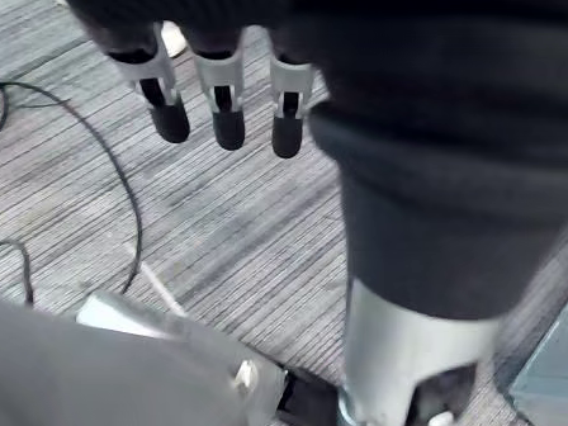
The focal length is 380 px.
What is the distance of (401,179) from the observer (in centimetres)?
10.4

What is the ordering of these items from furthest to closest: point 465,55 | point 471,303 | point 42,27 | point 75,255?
point 42,27
point 75,255
point 471,303
point 465,55

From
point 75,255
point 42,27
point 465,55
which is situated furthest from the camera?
point 42,27

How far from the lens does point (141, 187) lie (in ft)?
1.810

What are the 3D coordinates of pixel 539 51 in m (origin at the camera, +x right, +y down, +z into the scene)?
(0.054, -0.034, 0.082)

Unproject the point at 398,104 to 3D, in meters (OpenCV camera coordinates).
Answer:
(0.029, -0.028, 0.099)

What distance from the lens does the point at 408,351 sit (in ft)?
0.403

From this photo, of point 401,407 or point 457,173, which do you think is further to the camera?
point 401,407

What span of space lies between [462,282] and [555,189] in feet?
0.112

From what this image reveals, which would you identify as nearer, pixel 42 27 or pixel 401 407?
pixel 401 407

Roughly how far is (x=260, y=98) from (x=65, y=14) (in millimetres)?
350

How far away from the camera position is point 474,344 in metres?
0.120

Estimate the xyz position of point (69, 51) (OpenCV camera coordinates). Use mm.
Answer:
(-341, -255, 616)

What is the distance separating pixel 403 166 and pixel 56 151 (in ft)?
1.928

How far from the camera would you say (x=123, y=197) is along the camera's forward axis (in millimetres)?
545

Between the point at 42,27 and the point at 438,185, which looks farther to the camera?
the point at 42,27

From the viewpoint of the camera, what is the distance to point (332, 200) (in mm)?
571

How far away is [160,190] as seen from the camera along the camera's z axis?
553 millimetres

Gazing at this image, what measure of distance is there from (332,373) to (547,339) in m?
0.295

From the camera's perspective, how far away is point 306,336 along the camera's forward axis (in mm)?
502

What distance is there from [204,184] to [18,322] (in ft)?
1.508

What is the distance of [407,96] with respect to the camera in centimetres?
9.7

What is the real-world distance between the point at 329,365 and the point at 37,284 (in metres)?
0.392
